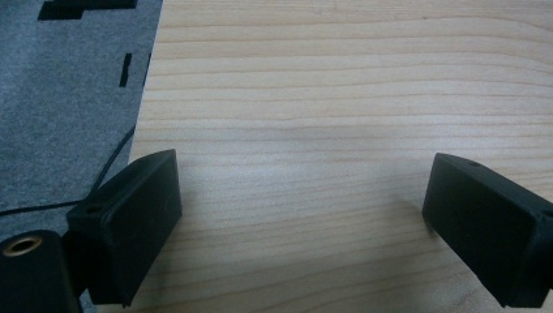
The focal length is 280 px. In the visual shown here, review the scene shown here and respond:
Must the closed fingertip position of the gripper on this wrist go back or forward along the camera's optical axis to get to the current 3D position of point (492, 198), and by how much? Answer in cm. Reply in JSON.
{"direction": "back", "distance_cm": 4.1}

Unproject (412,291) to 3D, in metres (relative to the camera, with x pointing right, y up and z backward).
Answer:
(0.055, -0.054, -0.113)

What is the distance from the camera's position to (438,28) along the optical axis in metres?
0.175

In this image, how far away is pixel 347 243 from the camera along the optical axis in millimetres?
120

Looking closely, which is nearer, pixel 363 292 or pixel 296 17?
pixel 363 292

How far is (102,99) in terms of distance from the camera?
0.825 metres

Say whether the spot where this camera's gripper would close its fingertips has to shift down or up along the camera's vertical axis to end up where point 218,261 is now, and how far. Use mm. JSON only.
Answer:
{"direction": "down", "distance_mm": 35}

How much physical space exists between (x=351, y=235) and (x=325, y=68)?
0.299ft

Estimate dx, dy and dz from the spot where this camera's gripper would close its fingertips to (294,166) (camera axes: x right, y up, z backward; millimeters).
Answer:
(-1, 3, -20)

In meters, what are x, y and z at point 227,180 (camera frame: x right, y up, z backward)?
(-0.022, -0.011, -0.130)

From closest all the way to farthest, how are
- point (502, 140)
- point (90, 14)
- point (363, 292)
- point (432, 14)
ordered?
point (363, 292) → point (502, 140) → point (432, 14) → point (90, 14)

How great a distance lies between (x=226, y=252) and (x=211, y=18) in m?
0.135

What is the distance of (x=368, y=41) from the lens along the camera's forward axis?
168 mm

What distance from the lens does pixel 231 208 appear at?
125 millimetres

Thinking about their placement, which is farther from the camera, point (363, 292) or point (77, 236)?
point (363, 292)

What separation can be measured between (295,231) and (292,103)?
0.065 meters

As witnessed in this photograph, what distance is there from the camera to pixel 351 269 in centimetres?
11.6

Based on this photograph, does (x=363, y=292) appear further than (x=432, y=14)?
No

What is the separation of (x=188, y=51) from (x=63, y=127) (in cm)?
83.5

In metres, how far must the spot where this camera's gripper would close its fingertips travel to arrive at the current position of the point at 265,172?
0.024

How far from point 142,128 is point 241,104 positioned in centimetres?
5.0

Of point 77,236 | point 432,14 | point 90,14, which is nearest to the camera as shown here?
point 77,236

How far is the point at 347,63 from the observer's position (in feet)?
0.526

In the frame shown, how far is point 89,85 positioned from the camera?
0.844 meters

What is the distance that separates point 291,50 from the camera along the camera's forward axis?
0.533ft

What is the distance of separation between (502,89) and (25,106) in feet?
3.544

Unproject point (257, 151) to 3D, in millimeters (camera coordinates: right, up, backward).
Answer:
(-9, 2, -136)
